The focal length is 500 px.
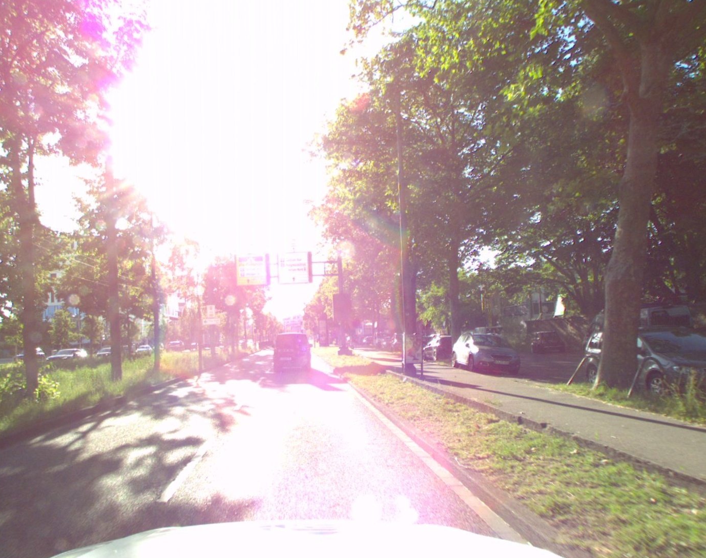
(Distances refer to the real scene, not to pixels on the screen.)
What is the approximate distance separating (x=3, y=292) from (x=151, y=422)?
80.1 ft

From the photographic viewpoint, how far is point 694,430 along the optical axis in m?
6.79

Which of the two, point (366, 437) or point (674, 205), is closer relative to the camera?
point (366, 437)

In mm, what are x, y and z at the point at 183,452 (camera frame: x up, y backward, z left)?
(-2357, -6419, 2369)

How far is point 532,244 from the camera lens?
120ft

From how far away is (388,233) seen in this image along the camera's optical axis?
1019 inches

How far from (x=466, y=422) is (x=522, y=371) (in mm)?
13966

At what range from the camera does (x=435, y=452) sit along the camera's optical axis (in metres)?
6.14

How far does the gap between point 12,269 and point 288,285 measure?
57.1ft

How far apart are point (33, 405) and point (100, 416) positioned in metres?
1.28

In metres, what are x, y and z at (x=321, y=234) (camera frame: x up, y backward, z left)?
(3.98, -46.73, 3.26)

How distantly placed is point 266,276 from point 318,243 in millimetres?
12930

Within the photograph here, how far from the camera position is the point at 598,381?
10693 mm

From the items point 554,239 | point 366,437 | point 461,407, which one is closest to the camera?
point 366,437

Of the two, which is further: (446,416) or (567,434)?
(446,416)

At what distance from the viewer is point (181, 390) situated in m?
14.6

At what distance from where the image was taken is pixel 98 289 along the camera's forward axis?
3893 centimetres

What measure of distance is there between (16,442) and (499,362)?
609 inches

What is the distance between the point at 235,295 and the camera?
39.8 meters

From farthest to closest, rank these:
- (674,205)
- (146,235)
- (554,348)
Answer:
(554,348), (674,205), (146,235)

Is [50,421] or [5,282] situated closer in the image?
[50,421]

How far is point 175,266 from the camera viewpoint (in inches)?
1097

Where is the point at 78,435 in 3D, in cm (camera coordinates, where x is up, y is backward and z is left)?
(-255, -751, 457)
